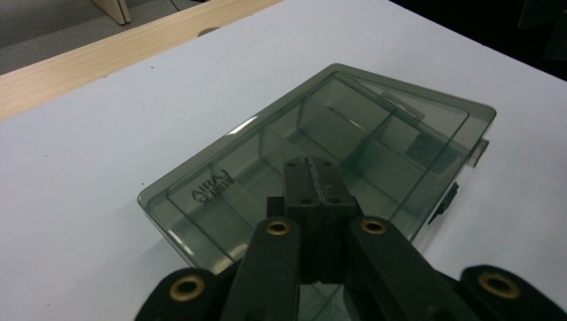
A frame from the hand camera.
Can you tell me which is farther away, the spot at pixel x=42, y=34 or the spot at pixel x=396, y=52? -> spot at pixel x=42, y=34
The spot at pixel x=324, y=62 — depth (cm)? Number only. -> 34.0
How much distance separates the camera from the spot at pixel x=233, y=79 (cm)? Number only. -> 30.7
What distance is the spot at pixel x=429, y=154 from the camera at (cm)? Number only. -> 21.4
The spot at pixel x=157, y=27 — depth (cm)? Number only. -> 38.8
